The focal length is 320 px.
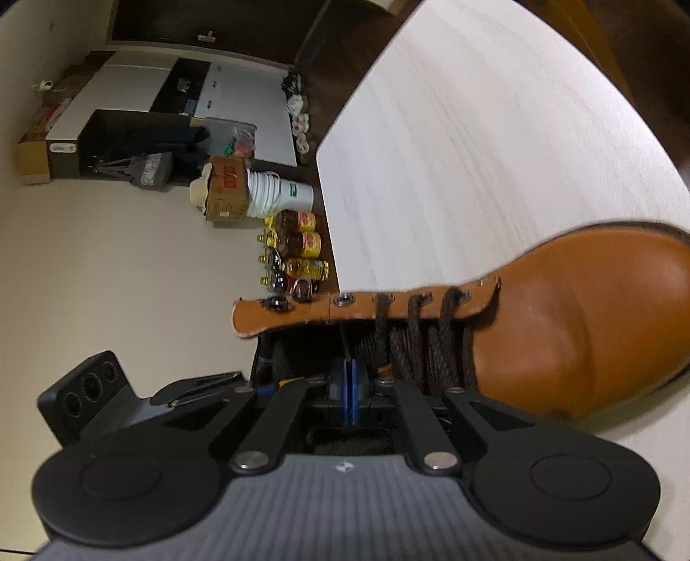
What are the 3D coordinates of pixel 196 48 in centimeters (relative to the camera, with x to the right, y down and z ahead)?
(-144.9, -234.8, 211.8)

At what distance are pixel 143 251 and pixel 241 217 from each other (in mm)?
645

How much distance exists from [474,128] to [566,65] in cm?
10.2

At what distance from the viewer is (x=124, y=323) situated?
1356mm

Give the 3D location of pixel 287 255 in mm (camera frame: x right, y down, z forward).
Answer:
(-334, -216, 1730)

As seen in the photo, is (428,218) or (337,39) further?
(337,39)

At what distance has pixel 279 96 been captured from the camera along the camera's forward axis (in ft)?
7.776

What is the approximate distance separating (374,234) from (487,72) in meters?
0.209

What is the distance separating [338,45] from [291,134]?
833 millimetres

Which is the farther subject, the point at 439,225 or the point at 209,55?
the point at 209,55

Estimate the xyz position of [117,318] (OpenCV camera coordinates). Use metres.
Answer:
(-1.202, 0.123, 1.346)

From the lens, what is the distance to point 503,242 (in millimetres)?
212

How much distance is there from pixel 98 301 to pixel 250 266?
955 mm

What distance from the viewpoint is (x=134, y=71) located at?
1.700 metres

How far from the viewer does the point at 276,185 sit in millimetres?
1909

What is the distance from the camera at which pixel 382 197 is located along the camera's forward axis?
338mm

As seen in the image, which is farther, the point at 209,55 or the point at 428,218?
the point at 209,55

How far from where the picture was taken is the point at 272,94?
7.656 feet

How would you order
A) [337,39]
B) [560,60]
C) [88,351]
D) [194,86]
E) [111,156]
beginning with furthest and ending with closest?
1. [194,86]
2. [337,39]
3. [111,156]
4. [88,351]
5. [560,60]

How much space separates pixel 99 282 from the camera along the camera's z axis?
135.5 centimetres

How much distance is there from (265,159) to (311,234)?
2.154 ft

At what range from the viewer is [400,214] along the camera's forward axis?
12.24 inches

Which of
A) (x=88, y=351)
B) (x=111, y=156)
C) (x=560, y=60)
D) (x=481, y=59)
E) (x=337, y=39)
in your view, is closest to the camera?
(x=560, y=60)
